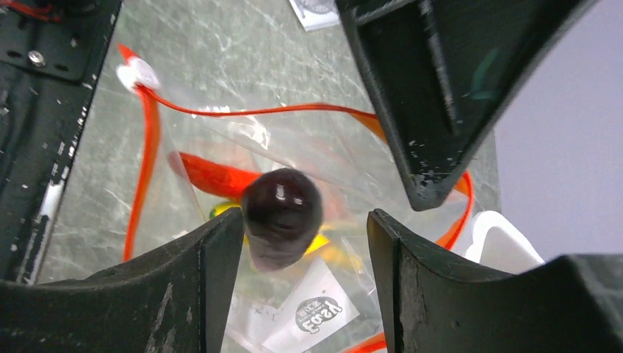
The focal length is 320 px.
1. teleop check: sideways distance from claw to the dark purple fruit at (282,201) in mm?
12 millimetres to the left
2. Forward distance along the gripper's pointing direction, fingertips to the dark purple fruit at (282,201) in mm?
14 millimetres
